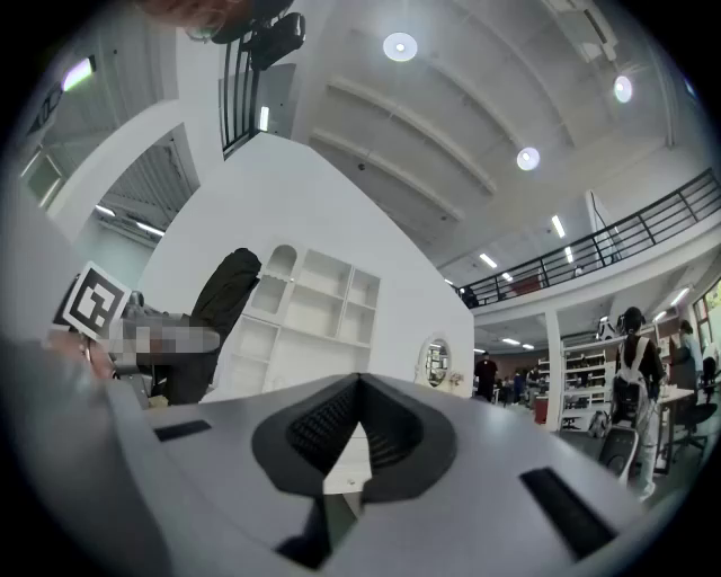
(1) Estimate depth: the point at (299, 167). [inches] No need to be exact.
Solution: Roughly 66 in.
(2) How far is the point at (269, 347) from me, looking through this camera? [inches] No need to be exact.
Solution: Roughly 42 in.
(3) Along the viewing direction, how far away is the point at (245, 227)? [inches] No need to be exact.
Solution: Roughly 48 in.
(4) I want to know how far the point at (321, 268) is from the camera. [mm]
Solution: Roughly 1514 mm.
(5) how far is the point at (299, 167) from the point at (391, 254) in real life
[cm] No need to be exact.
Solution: Roughly 152 cm.
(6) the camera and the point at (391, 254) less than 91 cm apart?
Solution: No.
